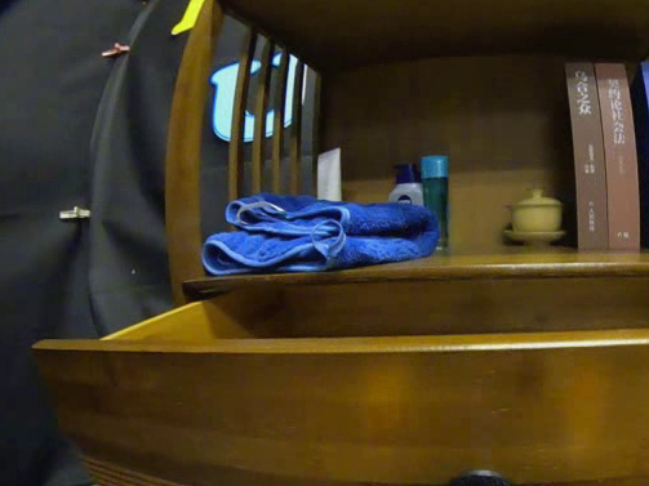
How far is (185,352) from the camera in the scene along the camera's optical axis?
0.183 meters

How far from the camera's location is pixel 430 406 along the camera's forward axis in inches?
5.53

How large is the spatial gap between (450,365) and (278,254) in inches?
8.86

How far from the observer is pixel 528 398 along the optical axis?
127 mm

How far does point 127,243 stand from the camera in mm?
1241

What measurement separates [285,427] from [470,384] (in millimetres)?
82

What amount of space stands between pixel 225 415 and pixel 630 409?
172mm

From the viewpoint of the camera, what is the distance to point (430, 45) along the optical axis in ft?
1.928

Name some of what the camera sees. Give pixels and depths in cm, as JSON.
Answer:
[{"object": "wooden drawer", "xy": [484, 405], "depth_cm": 13.3}, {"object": "small lidded pot", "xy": [536, 215], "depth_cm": 48.2}, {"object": "folded blue towel", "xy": [316, 233], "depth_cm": 34.8}]

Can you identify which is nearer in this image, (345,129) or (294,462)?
(294,462)

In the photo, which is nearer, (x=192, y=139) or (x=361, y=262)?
(x=361, y=262)

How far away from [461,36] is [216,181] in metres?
0.755

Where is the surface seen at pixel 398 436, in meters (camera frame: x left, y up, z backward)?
(-0.025, -0.084, -0.145)

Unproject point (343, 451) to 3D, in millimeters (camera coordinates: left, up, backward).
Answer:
(-3, -96, -154)

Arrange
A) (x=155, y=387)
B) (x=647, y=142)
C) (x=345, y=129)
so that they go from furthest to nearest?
(x=345, y=129)
(x=647, y=142)
(x=155, y=387)

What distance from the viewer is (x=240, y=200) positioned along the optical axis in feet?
1.435

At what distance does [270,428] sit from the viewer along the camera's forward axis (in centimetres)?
16.6

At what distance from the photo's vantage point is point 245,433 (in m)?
0.172
